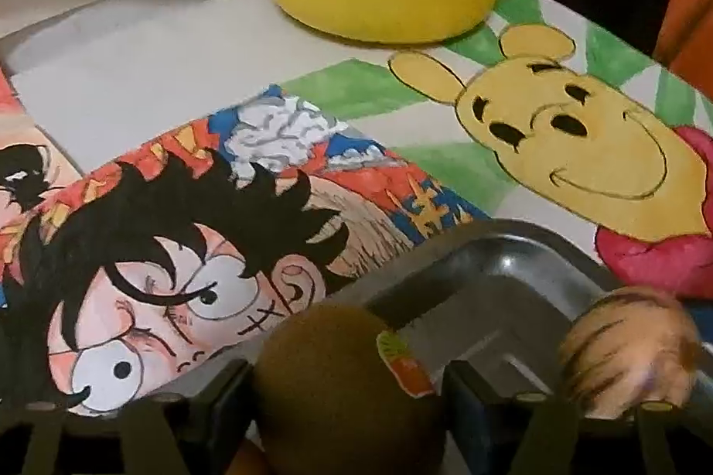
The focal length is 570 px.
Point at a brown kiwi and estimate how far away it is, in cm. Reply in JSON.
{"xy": [353, 432], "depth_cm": 12.3}
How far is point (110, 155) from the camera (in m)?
0.286
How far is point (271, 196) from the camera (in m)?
0.268
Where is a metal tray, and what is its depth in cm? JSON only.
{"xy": [491, 295], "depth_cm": 22.5}
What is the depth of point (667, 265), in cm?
25.1
